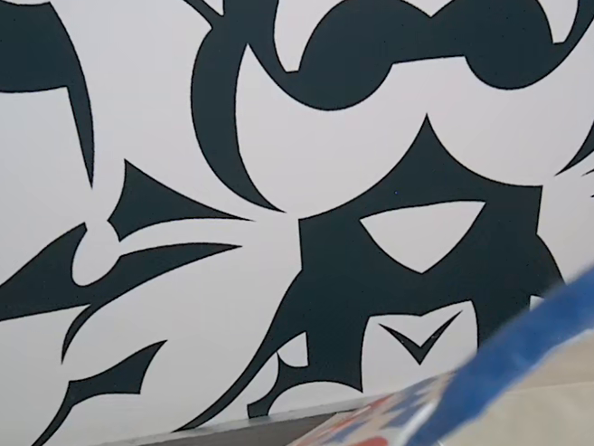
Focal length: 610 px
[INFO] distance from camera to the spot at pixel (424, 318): 59 cm
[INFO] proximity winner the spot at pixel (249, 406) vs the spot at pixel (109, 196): the spot at pixel (109, 196)
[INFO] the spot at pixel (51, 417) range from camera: 56 cm
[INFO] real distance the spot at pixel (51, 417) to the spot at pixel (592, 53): 57 cm
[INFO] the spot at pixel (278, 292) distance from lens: 56 cm
